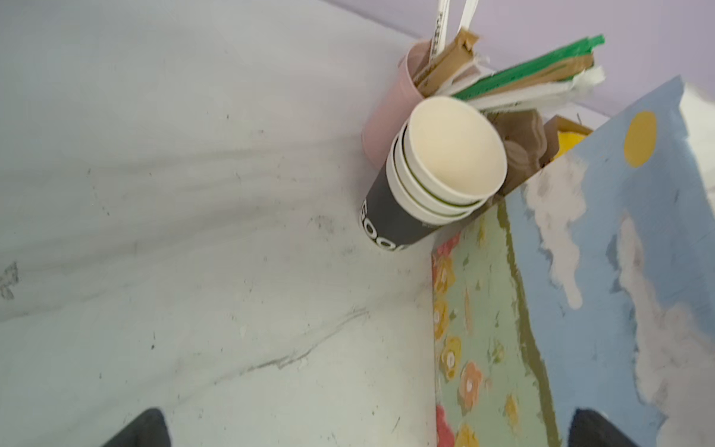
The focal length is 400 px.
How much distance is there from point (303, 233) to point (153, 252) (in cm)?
12.7

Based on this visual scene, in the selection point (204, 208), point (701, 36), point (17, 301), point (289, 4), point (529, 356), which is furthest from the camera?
point (701, 36)

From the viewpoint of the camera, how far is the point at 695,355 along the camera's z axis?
0.174 metres

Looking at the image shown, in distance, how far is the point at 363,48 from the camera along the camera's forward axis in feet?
1.731

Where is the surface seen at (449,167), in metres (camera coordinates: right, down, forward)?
(0.081, -0.047, 0.350)

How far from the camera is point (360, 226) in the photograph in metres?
0.419

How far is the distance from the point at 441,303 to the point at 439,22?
258mm

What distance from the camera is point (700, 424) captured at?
0.169 metres

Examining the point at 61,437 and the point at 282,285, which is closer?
the point at 61,437

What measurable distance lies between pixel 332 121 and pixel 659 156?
32.6 cm

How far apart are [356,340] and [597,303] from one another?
20.4cm

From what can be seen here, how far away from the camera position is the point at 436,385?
14.94 inches

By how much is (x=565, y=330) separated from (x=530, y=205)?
0.089 meters

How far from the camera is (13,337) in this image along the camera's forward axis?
0.286 metres

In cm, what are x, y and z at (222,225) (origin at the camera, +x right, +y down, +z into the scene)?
(-12.0, 0.1, 36.7)

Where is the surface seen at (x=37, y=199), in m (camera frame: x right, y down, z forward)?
(-0.249, -0.019, 0.324)

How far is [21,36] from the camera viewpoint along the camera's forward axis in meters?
0.369

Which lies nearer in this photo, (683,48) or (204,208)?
(204,208)

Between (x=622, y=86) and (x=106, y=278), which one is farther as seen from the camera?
(x=622, y=86)

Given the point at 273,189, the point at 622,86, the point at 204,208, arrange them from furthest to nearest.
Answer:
the point at 622,86
the point at 273,189
the point at 204,208

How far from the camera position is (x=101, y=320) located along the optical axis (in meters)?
0.307

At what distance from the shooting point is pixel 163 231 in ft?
1.140
